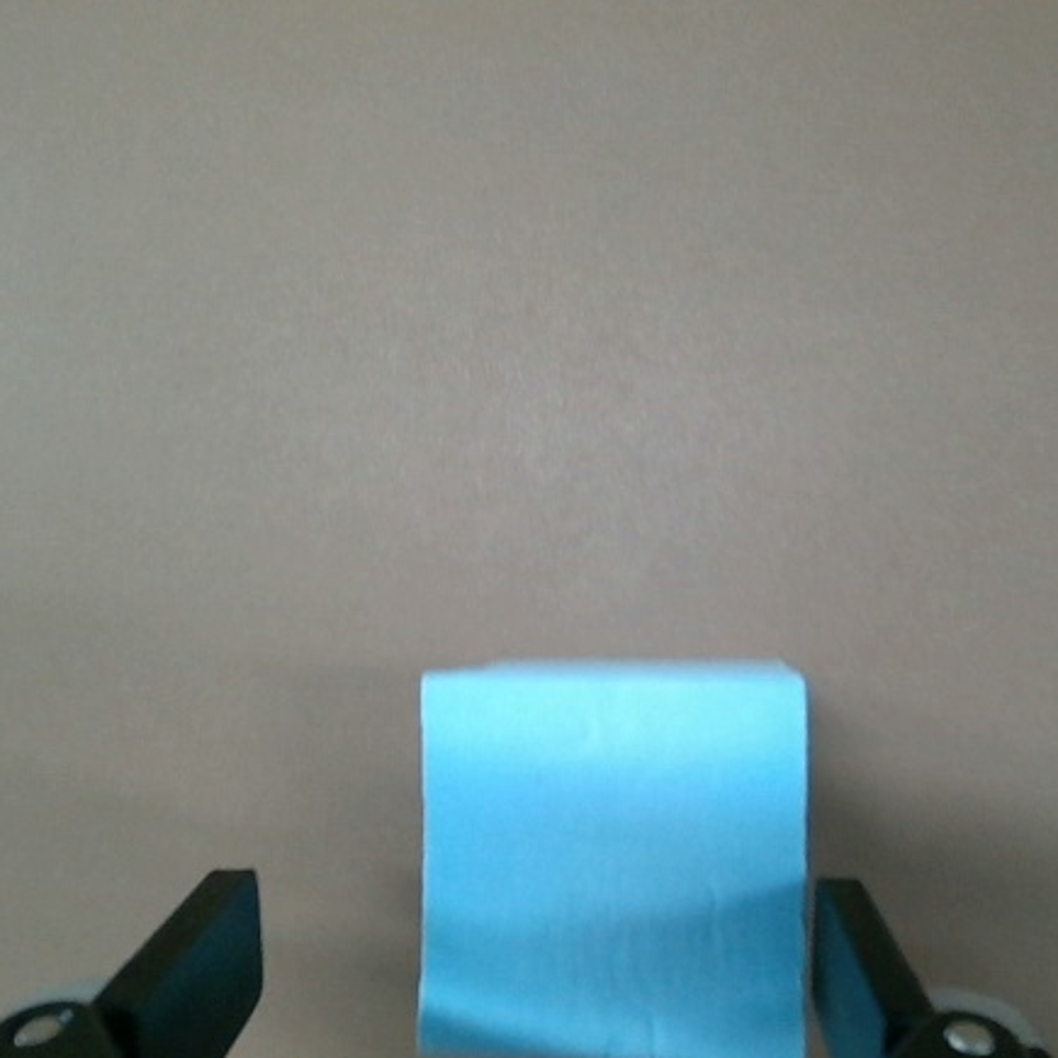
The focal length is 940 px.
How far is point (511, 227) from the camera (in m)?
0.21
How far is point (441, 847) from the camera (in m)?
0.15
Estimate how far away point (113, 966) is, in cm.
21.2
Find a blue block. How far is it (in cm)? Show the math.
Location: (614, 854)
Edge pixels: (427, 870), (807, 873)
Span in the image = √((807 - 427)² + (873 - 870)²) = 380 px
Actual span ≈ 6.1 cm
Depth = focal length · actual span / span in the image = 940 · 6.1 / 380 = 15.1 cm
